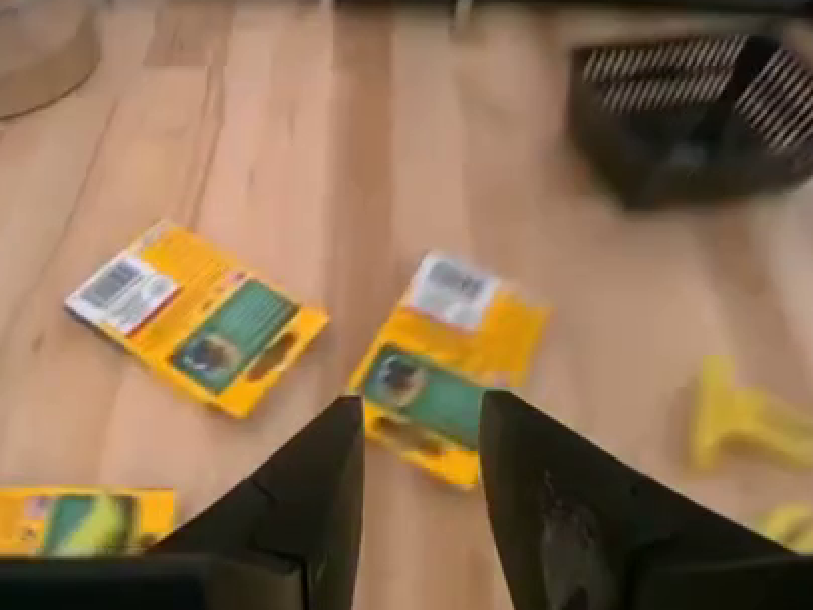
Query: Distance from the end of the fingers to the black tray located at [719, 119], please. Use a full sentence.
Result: The gap from the gripper tips to the black tray located at [719, 119] is around 439 millimeters.
